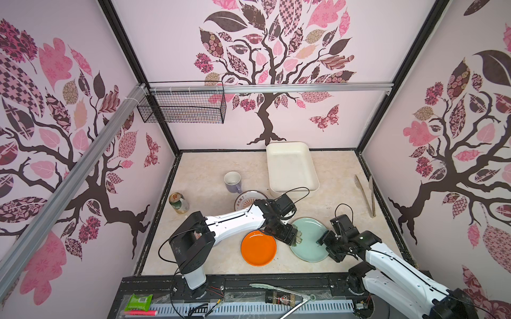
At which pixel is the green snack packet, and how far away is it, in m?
(135, 301), 0.709 m
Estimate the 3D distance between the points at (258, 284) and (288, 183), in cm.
50.9
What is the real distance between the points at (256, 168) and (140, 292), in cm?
76.5
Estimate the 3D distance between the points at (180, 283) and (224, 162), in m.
0.65
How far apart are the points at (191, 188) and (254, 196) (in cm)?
35.5
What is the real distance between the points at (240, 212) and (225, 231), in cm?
8.1
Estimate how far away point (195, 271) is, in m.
0.55
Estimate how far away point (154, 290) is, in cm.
76.4
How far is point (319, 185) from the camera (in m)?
0.97
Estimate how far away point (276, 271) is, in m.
0.80
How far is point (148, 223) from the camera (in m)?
0.97
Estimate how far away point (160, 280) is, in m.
0.78
